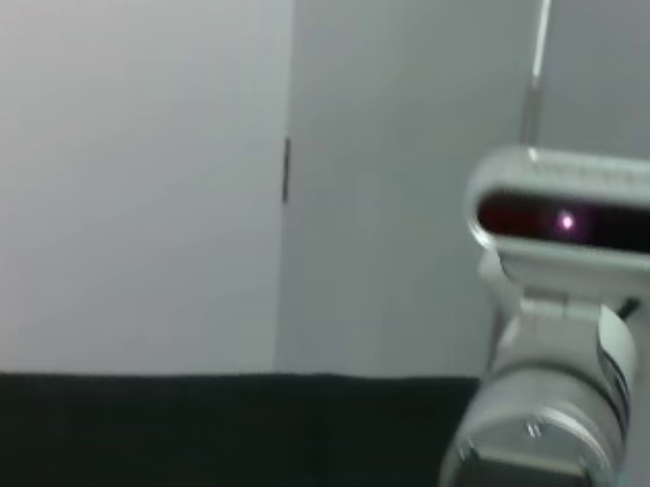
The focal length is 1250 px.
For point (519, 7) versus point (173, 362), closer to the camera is point (173, 362).
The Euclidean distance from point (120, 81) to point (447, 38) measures 0.57 meters.
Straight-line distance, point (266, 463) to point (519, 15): 0.64 meters.
